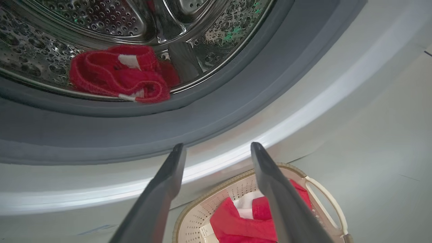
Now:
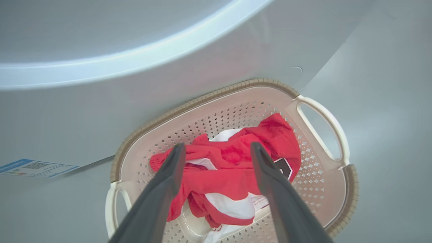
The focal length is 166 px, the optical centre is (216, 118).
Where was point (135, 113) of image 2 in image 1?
[189, 195]
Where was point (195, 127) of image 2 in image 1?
[225, 195]
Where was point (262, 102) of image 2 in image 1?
hidden
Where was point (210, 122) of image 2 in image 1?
[235, 190]
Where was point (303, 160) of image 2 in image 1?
hidden
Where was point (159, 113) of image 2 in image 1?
[202, 191]
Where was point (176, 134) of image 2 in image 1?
[212, 202]
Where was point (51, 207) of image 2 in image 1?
out of view
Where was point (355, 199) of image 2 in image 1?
out of view
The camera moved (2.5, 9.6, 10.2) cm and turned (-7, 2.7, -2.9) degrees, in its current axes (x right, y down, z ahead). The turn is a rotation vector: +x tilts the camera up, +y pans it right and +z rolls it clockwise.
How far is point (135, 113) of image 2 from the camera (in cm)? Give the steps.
Same point in image 1: (189, 195)
Lens distortion: small
Without the rotation = (189, 195) rotated by (7, -2.7, 2.9) degrees = (179, 171)
Shift in y = 171 − 113 = 58 px
Pixels from centre = 171 − 118 = 53 px
Depth = (focal length × move down − pixels from centre × move ahead) ÷ shift = (166 × 9.6 − 53 × 10.2) ÷ 58 = (1593.6 − 540.6) ÷ 58 = 1053 ÷ 58 = 18.2 cm
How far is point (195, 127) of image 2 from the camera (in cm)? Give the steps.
Same point in image 1: (225, 195)
Lens distortion: small
Without the rotation = (225, 195) rotated by (7, -2.7, 2.9) degrees = (214, 172)
Shift in y = 172 − 127 = 45 px
Pixels from centre = 172 − 118 = 54 px
Depth = (focal length × move down − pixels from centre × move ahead) ÷ shift = (166 × 9.6 − 54 × 10.2) ÷ 45 = (1593.6 − 550.8) ÷ 45 = 1042.8 ÷ 45 = 23.2 cm
